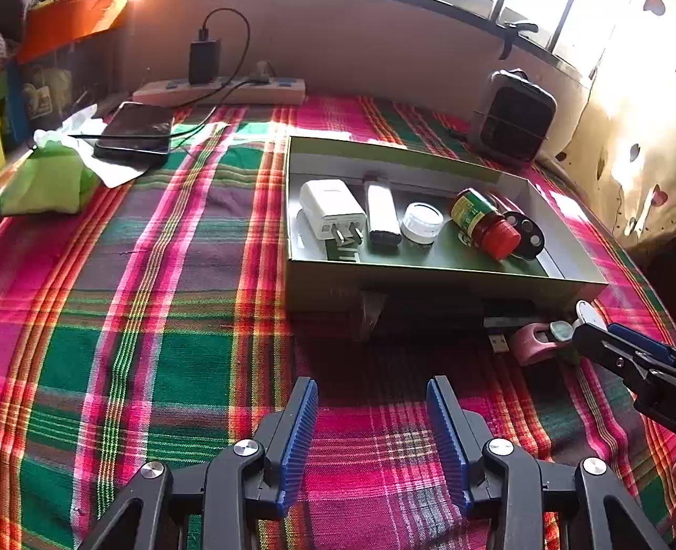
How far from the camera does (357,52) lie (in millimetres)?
468

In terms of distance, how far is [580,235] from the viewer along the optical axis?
0.32 meters

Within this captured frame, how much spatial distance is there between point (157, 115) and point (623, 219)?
0.78 metres

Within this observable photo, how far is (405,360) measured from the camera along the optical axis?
0.16m

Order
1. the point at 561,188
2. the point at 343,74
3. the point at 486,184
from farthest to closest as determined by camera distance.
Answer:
the point at 343,74
the point at 561,188
the point at 486,184

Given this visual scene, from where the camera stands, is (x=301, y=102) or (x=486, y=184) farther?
(x=301, y=102)

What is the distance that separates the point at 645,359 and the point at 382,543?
0.491ft

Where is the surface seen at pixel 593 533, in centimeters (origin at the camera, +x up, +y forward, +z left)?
(-5.1, 3.3, -5.0)

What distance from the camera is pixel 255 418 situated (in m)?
0.13

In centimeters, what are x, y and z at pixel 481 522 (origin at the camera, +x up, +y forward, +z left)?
(-10.8, 10.1, -6.0)

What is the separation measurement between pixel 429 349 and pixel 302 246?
98 millimetres

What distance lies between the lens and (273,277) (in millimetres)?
181

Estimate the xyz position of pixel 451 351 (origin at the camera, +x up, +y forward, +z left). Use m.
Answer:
(-0.042, 0.167, -0.062)

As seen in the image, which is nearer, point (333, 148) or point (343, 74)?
point (333, 148)

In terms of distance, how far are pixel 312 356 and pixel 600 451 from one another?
18.2 cm

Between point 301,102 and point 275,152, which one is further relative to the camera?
point 301,102

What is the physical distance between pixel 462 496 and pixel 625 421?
0.20 m

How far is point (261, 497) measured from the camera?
0.205 feet

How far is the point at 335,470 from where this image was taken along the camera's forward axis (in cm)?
11.6

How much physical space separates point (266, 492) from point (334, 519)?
58 mm

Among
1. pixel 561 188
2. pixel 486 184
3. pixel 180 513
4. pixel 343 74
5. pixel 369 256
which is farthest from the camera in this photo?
pixel 343 74

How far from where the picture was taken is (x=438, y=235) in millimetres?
239

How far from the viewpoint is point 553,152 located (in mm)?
556
